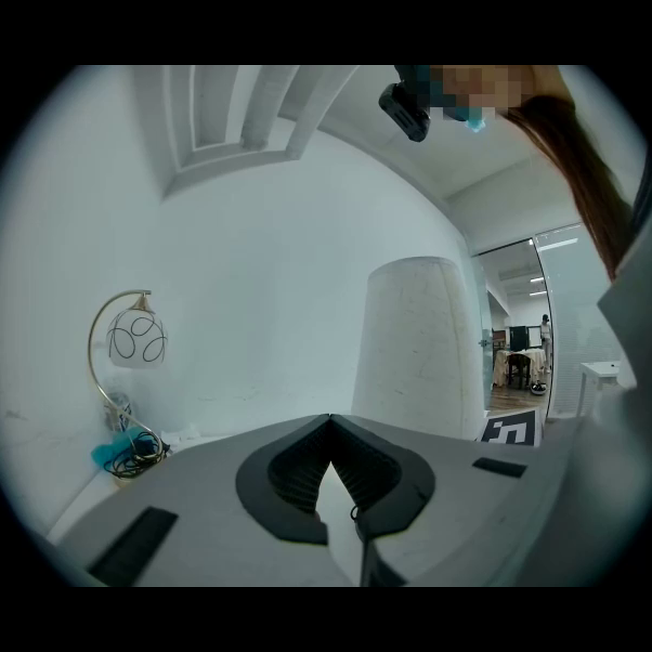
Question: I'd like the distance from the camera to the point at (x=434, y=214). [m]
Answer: 1.335 m

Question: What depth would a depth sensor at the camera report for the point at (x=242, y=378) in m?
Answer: 0.466 m

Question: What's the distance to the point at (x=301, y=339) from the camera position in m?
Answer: 0.570 m

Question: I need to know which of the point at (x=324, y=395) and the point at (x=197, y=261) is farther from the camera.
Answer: The point at (x=324, y=395)

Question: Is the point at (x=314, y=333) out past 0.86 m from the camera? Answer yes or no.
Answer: No

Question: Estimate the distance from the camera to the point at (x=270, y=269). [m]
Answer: 0.546 m

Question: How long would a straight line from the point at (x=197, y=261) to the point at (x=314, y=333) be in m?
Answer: 0.468 m

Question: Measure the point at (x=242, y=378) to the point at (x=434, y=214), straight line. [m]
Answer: 2.124 m

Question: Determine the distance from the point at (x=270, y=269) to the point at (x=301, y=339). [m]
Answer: 0.272 m

